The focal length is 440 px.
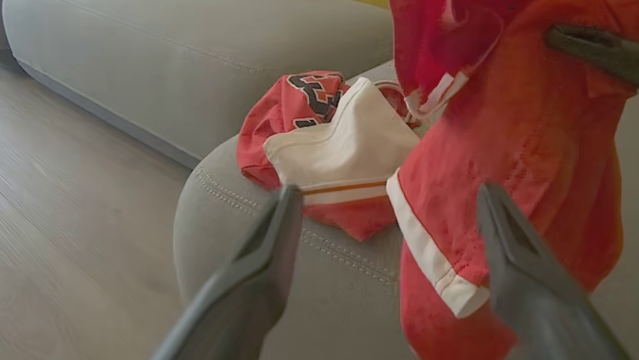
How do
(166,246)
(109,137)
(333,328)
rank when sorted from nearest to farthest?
(333,328) → (166,246) → (109,137)

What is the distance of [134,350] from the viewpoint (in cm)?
73.0

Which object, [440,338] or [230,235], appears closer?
[440,338]

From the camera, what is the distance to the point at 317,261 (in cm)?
41.1

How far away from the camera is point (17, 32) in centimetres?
136.9

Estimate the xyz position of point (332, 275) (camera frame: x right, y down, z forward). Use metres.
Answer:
(0.012, 0.084, 0.403)

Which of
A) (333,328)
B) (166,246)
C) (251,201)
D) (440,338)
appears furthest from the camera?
(166,246)

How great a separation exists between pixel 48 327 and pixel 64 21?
0.748m

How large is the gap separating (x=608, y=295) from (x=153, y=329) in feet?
2.179

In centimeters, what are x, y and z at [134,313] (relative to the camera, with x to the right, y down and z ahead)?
(-29.4, 21.4, 79.0)

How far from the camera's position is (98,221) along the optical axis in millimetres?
986

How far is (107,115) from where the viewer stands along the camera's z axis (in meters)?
1.235

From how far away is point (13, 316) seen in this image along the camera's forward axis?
79.8 centimetres

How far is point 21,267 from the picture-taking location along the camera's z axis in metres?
0.887

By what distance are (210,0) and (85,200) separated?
20.32 inches

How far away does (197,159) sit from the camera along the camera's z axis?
0.986 meters

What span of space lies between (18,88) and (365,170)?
1.543m

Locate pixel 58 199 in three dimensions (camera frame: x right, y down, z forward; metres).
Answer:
(-0.555, 0.040, 1.054)

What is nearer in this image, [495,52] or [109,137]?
[495,52]

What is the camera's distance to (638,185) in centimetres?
41.9

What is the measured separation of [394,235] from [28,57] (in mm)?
1375

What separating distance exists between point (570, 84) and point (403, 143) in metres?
0.227
